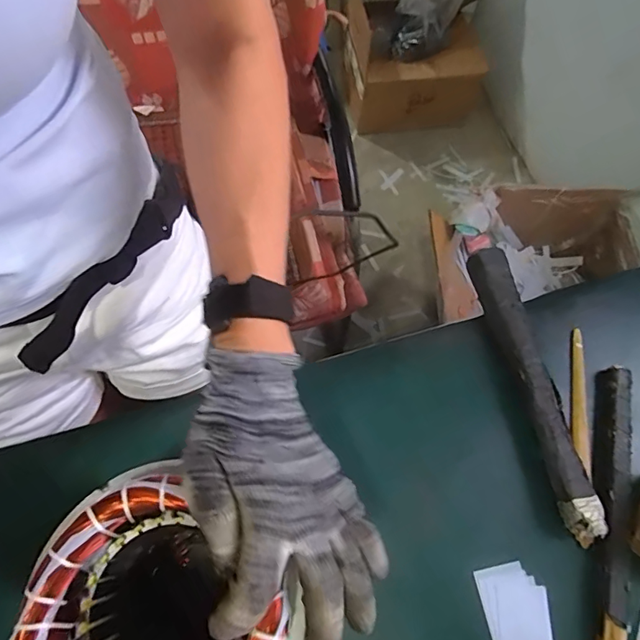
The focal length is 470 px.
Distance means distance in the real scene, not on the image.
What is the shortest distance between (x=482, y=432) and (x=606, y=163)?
114.4cm

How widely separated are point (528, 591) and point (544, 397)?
0.558ft

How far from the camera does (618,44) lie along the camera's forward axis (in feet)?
3.659

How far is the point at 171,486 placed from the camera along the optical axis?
0.255m

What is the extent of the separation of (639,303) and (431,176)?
3.277 feet

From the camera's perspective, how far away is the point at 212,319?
0.291 metres

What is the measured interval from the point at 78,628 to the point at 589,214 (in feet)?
3.624

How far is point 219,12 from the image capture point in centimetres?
25.1

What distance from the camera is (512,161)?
4.903ft

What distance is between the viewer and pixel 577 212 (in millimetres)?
1003

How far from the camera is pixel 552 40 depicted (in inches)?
51.06

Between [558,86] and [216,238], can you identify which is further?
[558,86]

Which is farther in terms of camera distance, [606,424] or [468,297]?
[468,297]

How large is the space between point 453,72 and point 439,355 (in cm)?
119.8

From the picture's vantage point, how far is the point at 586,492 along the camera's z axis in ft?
1.365

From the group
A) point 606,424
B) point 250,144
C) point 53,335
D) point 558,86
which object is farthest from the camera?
point 558,86

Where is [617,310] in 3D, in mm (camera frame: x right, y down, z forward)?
(343, -10, 538)

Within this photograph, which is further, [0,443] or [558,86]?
[558,86]

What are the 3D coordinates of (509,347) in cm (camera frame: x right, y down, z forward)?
(19.4, 2.8, 47.9)

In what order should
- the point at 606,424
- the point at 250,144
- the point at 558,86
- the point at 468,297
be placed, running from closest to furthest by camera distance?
the point at 250,144
the point at 606,424
the point at 468,297
the point at 558,86

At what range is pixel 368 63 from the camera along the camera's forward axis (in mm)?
1351

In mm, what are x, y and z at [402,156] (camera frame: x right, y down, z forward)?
(261, -513, 1473)

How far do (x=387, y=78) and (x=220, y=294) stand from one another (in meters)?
1.297
